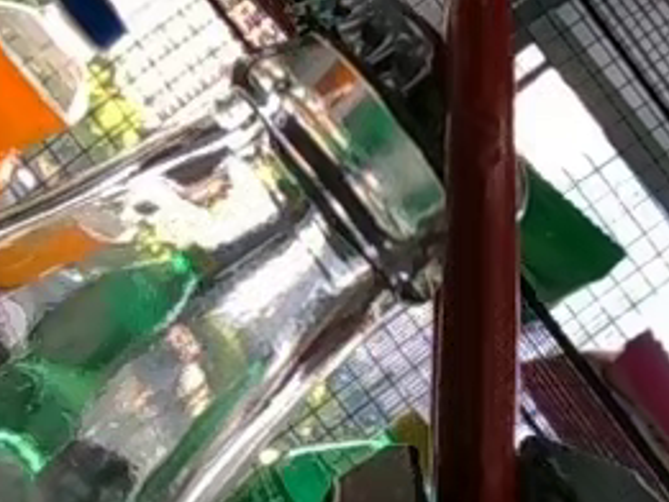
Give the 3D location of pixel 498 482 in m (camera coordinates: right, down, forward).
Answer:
(0.013, 0.018, 0.078)

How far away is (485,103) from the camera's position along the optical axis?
3.64 inches

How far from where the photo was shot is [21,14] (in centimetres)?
43.4

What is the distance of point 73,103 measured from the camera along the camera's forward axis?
16.98 inches

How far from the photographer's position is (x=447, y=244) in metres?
0.088

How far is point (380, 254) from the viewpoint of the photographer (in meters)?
0.127

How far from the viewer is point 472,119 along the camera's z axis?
0.092 metres

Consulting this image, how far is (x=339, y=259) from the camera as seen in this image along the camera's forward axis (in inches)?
4.94

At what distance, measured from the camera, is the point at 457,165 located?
0.091 m

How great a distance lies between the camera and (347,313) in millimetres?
127
